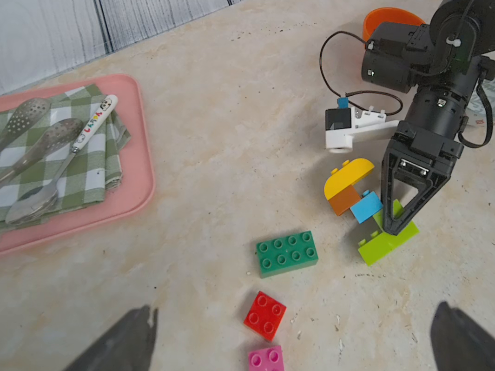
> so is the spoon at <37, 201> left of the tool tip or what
yes
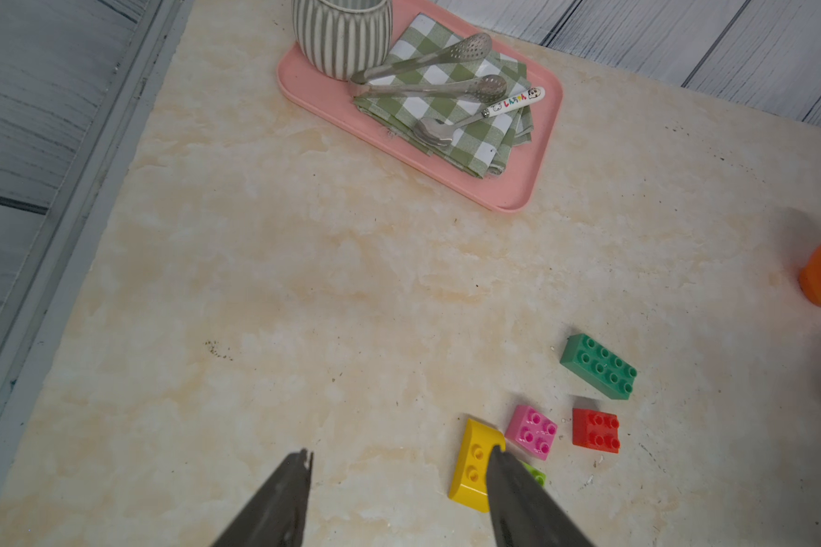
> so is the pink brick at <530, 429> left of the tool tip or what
no
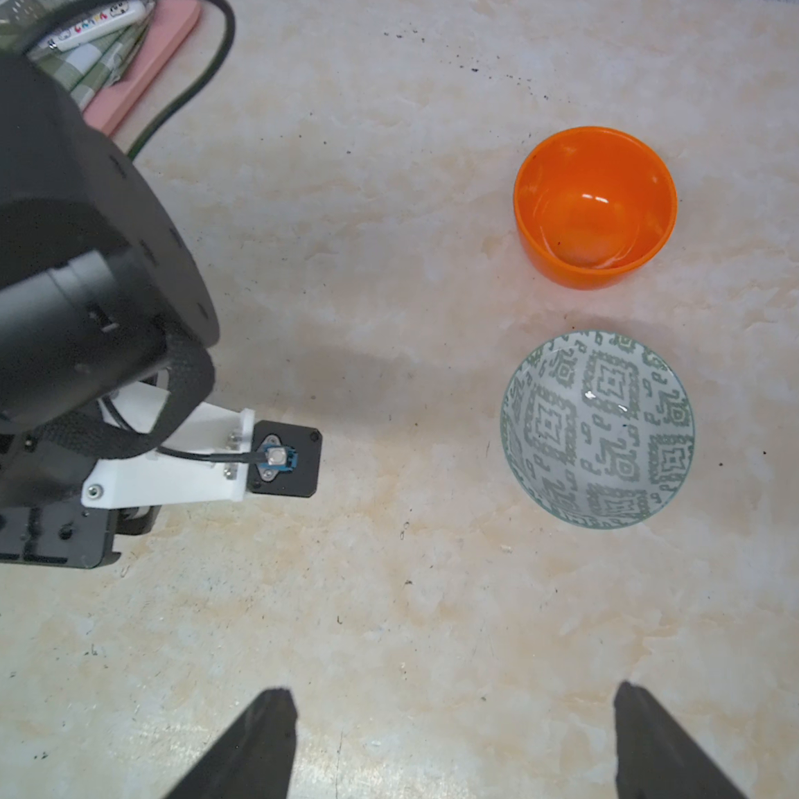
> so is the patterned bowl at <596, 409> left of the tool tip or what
no
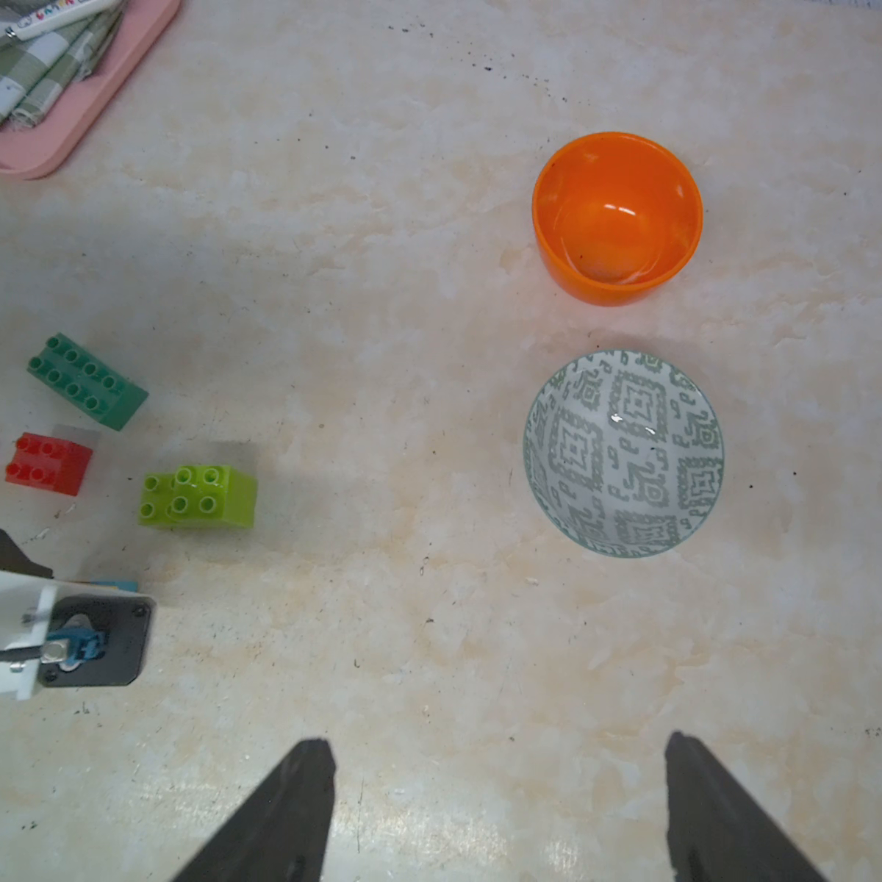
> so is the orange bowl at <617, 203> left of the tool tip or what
no
